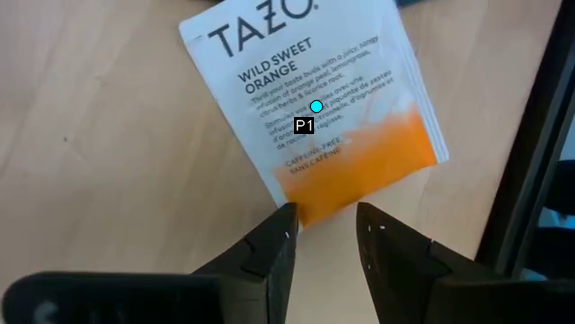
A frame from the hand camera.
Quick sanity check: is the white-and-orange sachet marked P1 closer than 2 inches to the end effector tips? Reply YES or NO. YES
